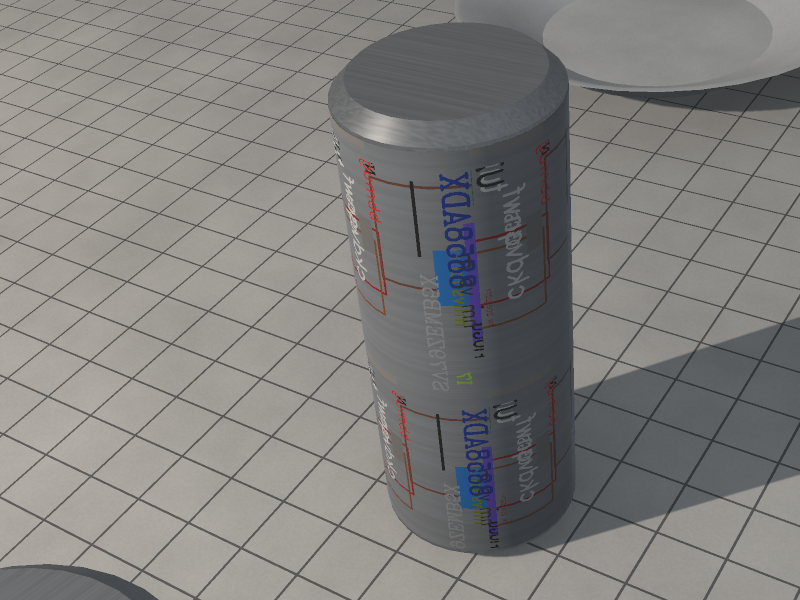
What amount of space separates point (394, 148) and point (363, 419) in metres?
0.143

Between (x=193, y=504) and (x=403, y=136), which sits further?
(x=193, y=504)

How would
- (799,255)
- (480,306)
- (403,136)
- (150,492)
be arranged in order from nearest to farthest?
1. (403,136)
2. (480,306)
3. (150,492)
4. (799,255)

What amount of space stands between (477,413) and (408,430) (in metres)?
0.021

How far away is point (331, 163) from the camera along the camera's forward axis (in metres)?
0.497

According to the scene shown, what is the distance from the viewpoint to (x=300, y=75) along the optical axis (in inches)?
22.06

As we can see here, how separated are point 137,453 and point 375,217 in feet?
0.482

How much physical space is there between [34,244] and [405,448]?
0.223 metres

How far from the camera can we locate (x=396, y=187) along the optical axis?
0.844 feet

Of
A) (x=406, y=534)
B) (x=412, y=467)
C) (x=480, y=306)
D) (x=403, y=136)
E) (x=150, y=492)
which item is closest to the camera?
(x=403, y=136)

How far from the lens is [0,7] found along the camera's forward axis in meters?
0.658

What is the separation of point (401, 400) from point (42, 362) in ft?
0.549

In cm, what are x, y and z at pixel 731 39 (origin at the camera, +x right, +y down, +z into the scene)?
(14.6, -11.5, 53.7)

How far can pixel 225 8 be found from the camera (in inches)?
24.69

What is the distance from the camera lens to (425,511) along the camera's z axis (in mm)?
322

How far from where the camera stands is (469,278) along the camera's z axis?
0.269 m

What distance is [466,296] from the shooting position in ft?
0.891

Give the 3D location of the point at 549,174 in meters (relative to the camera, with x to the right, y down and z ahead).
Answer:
(0.032, -0.027, 0.263)

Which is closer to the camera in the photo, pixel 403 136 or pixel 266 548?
pixel 403 136

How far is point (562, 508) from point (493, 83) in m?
0.127

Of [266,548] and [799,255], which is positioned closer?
[266,548]

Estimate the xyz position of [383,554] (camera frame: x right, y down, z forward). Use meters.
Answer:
(-0.005, 0.070, 0.334)

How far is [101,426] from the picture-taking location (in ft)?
1.267
